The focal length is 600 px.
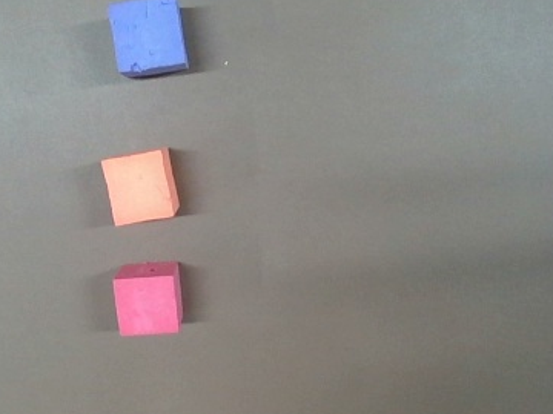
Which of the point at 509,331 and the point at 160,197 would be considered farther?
the point at 509,331

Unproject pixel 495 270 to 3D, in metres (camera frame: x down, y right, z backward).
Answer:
(0.070, 0.232, -0.659)

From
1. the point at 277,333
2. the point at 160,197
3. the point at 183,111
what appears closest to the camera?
the point at 160,197

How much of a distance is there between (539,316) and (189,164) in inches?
16.28

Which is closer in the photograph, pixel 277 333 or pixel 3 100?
pixel 3 100

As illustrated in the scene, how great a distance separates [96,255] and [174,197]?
117 millimetres

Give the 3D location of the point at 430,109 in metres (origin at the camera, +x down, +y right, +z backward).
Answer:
(-0.096, 0.153, -0.629)

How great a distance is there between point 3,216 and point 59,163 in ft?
0.274

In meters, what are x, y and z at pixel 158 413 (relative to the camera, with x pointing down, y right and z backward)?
(0.234, -0.133, -0.646)

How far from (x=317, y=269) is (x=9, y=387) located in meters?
0.368

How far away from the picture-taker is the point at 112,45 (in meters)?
0.592

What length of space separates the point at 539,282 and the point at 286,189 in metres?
0.293

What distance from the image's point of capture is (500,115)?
63.7 centimetres

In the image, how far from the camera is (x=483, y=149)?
640 mm

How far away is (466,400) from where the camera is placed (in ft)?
2.219

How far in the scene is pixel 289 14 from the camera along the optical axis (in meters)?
0.605

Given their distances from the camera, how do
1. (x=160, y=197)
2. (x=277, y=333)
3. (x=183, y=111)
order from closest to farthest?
(x=160, y=197), (x=183, y=111), (x=277, y=333)

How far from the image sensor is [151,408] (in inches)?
25.37

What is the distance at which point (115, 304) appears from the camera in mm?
569

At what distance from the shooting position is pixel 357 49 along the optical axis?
0.615 metres

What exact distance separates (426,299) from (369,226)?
10.4 cm

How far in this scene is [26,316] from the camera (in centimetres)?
61.8

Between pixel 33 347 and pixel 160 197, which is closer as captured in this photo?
pixel 160 197
